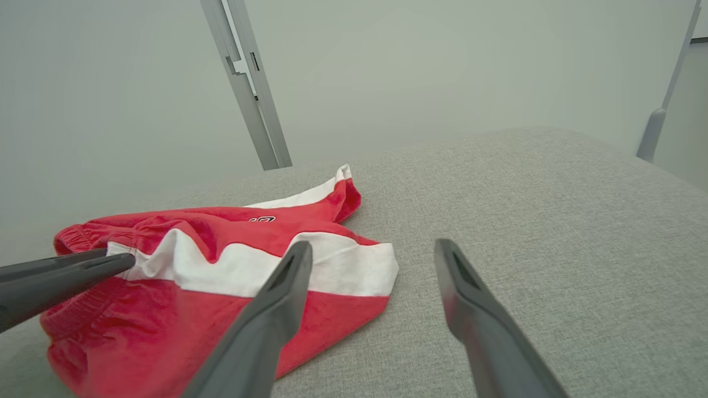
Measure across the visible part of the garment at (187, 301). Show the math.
True size ≈ 24.2 cm
Edges: (46, 332), (395, 257)
Apparent size = √((395 - 46)² + (332 - 257)²) = 357 px
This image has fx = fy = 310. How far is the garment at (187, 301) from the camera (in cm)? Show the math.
Distance = focal length · true size / apparent size = 310 · 24.2 / 357 = 21.0 cm
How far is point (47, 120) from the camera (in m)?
0.666
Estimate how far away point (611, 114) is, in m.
0.748
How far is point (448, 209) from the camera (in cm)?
29.7
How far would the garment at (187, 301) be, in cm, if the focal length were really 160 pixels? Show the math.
Distance = focal length · true size / apparent size = 160 · 24.2 / 357 = 10.8 cm
